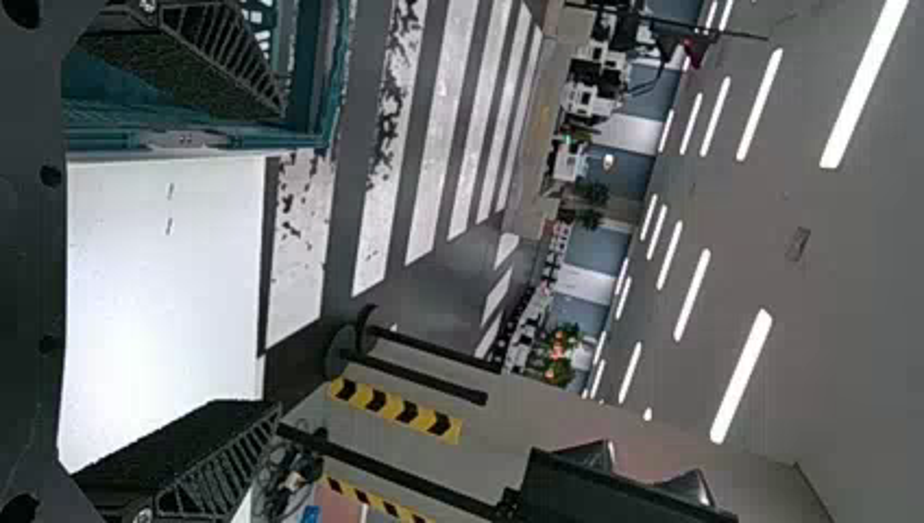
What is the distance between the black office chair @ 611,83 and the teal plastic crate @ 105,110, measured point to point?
969.9 centimetres
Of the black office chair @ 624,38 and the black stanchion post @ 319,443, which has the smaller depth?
the black stanchion post
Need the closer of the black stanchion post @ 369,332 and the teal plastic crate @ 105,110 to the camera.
the teal plastic crate
